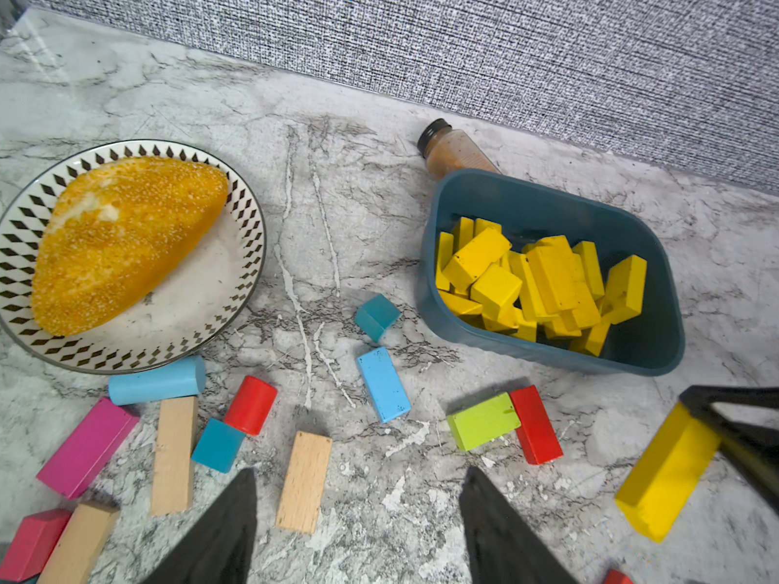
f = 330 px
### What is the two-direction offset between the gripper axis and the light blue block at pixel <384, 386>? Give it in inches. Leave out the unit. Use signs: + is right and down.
(1.0, 4.0)

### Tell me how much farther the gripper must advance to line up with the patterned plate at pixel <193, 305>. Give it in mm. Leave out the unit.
189

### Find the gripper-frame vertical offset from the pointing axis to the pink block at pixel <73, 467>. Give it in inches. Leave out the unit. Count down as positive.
4.5

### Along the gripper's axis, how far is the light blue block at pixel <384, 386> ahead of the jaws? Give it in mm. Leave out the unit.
156

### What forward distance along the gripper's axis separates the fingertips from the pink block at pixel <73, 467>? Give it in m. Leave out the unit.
0.091

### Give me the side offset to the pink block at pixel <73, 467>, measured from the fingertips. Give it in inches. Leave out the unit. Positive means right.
-7.7

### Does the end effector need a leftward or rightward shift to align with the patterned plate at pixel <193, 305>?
left

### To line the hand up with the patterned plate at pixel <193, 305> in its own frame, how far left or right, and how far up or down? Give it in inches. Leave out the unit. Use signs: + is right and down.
(-5.5, 1.8)

